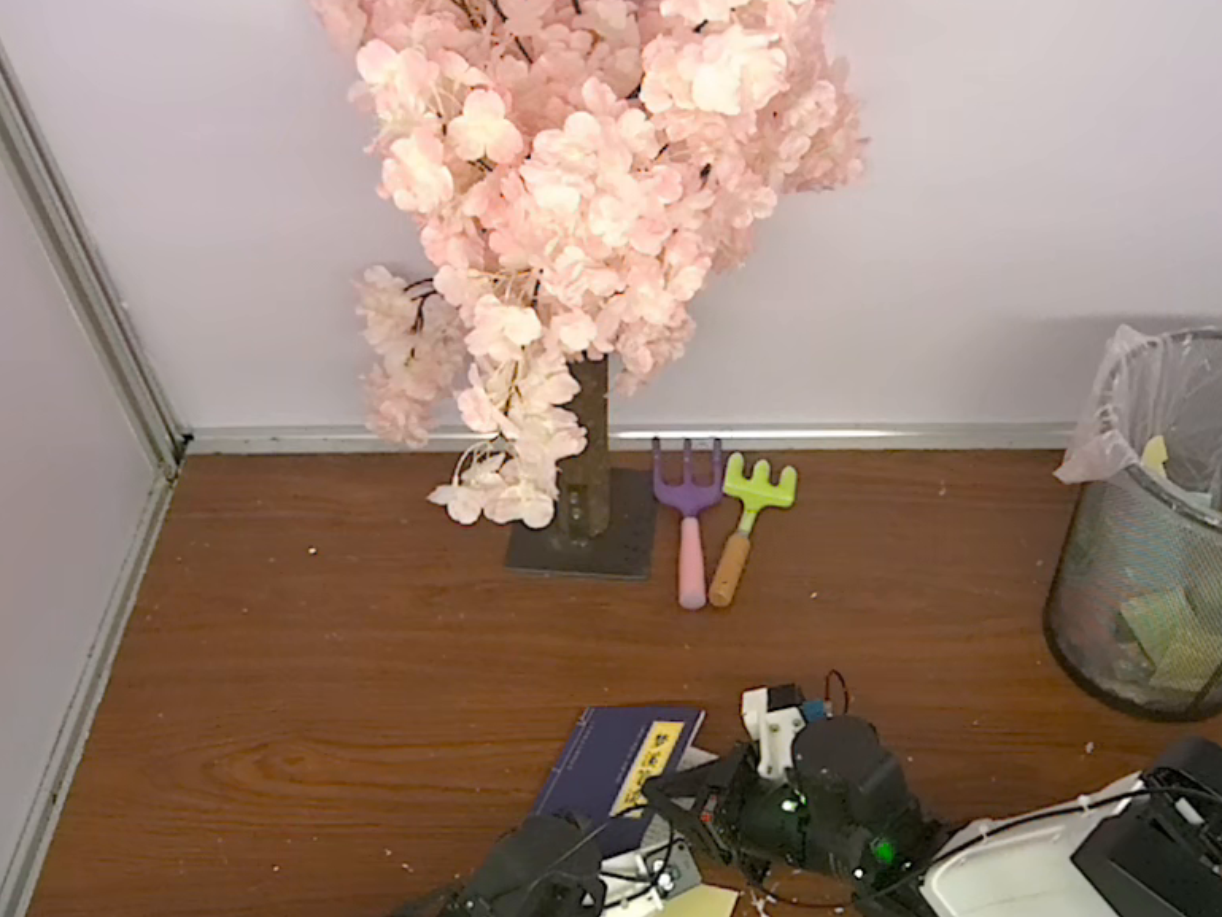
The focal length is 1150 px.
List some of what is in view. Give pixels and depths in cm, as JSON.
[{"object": "green toy garden rake", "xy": [752, 495], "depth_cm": 118.7}, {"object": "black mesh waste bin", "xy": [1154, 606], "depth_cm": 94.1}, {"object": "discarded sticky notes pile", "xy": [1186, 653], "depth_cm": 91.7}, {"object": "purple toy garden rake", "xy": [688, 496], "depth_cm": 118.7}]
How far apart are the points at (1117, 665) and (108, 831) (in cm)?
86.6
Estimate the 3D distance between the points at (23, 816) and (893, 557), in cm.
83.4
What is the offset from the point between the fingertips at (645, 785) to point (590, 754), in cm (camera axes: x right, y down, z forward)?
-4.7, -1.1, 7.5
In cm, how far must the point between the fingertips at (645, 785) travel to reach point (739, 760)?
10.7
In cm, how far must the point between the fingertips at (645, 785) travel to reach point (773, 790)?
12.1
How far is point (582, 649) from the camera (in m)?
1.081
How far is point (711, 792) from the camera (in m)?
0.816
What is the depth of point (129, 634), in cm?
109.0
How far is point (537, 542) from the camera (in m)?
1.148
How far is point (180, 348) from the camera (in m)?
1.209
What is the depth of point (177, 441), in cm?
126.9
